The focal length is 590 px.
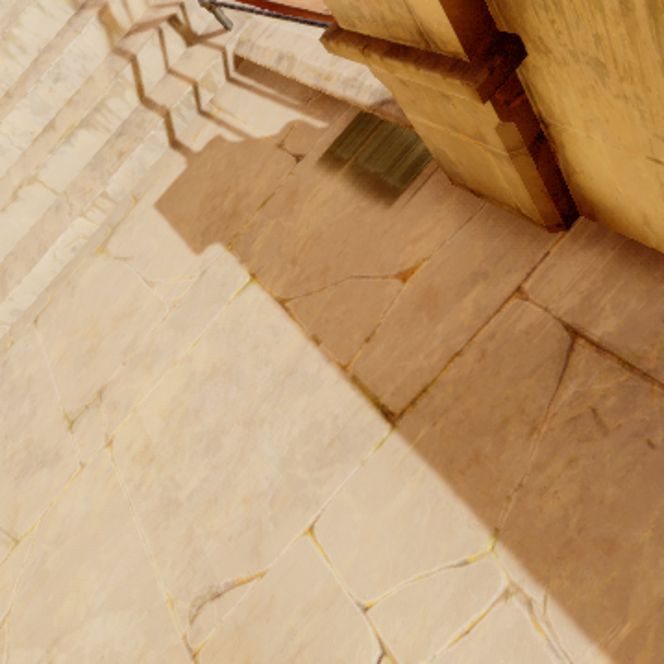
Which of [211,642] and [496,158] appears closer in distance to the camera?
[496,158]

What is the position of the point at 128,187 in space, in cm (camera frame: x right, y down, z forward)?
(-130, -93, 372)

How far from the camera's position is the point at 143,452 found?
101 inches

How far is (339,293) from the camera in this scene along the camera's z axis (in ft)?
7.63

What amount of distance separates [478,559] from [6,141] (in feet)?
13.4

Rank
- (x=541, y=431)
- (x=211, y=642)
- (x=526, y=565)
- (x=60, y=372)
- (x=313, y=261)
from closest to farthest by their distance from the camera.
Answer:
(x=526, y=565) < (x=541, y=431) < (x=211, y=642) < (x=313, y=261) < (x=60, y=372)

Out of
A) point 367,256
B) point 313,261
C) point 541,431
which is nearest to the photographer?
point 541,431

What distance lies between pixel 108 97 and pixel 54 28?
3.30 ft

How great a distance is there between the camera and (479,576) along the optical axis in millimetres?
1610

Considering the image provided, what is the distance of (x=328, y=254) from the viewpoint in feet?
8.07

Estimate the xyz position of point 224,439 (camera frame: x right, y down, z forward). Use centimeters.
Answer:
(-42, 41, 233)

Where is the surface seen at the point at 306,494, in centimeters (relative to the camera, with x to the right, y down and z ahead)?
(-9, 54, 202)

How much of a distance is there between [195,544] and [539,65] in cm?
189

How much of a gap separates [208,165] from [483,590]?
2627 millimetres

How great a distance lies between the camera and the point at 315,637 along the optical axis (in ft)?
5.87

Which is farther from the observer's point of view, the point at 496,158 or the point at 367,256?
the point at 367,256

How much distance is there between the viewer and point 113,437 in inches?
107

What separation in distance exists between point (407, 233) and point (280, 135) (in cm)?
117

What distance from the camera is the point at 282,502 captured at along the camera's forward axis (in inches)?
80.9

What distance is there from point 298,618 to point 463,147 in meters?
1.53

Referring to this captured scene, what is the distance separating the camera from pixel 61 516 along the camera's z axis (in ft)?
8.77

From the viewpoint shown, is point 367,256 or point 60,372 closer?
point 367,256

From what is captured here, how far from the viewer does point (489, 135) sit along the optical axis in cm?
161
